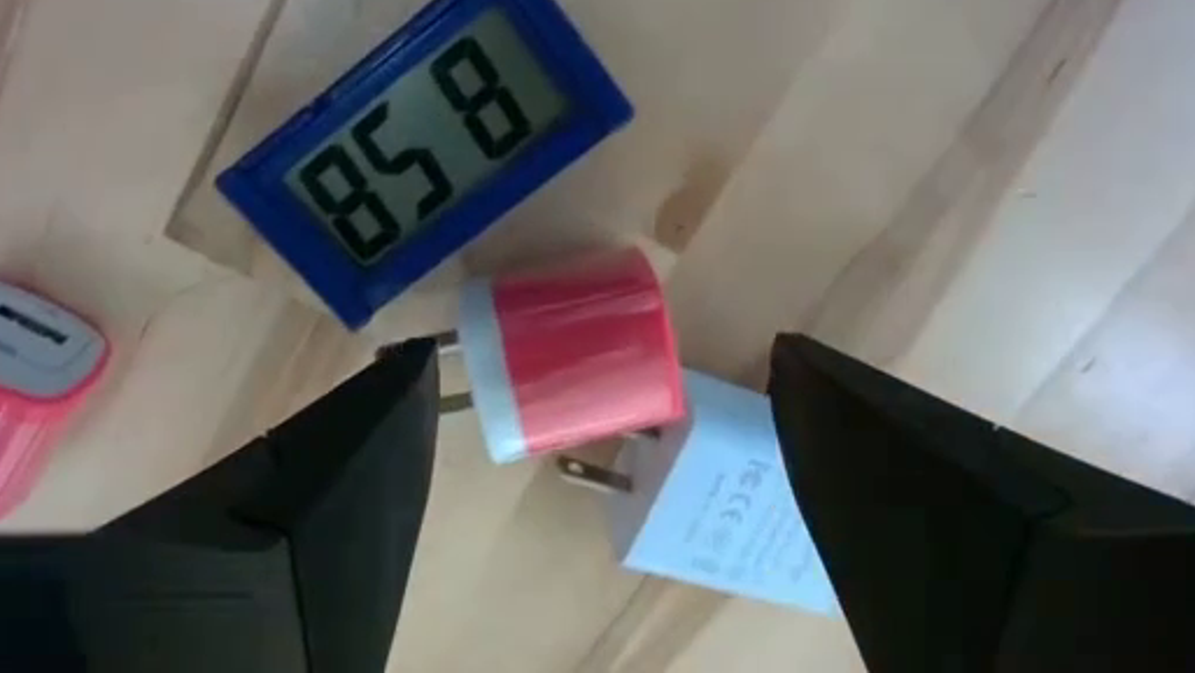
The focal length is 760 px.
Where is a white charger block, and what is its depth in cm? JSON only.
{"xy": [709, 529], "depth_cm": 15.0}
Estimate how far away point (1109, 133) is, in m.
0.15
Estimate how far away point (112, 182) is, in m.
0.14
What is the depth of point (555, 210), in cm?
15.0
